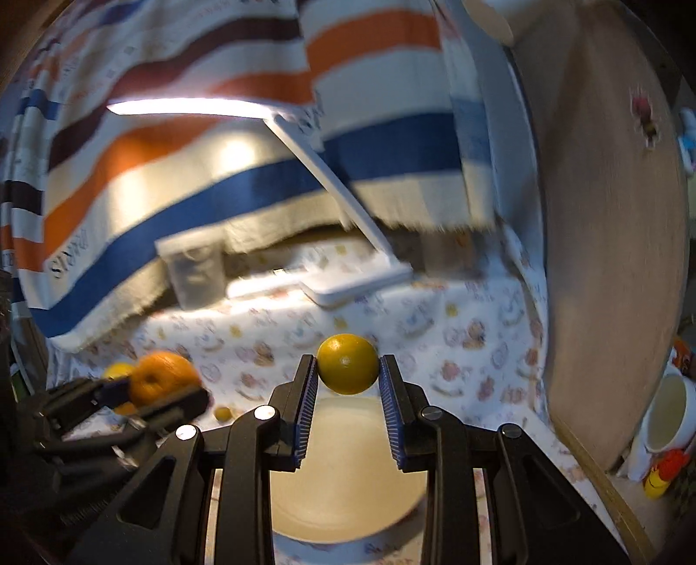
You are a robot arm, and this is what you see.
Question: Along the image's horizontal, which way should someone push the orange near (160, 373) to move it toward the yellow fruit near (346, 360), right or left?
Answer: right

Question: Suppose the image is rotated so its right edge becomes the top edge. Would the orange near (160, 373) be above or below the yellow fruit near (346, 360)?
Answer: below

